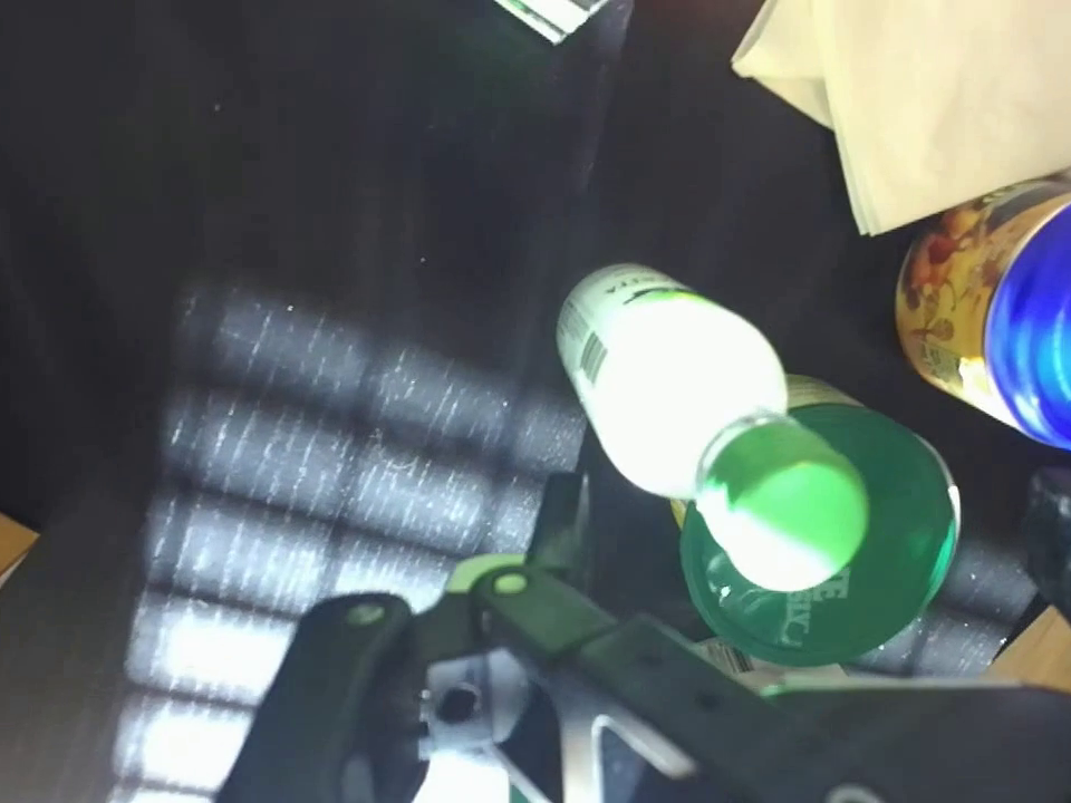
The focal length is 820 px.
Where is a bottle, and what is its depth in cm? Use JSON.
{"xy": [669, 364], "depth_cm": 17.9}
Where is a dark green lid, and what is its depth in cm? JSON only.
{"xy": [818, 626], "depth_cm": 25.7}
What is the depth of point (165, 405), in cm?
26.5
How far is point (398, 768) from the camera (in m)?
0.105
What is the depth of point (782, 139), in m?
0.281
